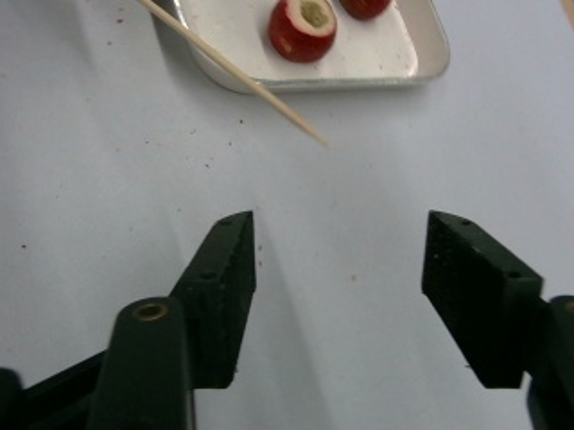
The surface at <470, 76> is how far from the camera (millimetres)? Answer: 249 millimetres
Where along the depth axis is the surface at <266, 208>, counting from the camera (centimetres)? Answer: 16.1 centimetres
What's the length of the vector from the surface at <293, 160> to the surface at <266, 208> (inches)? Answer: 1.1 inches
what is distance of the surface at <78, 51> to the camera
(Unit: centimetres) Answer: 14.6 centimetres
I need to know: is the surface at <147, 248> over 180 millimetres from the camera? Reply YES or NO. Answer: NO
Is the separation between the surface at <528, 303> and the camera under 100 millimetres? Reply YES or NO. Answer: YES
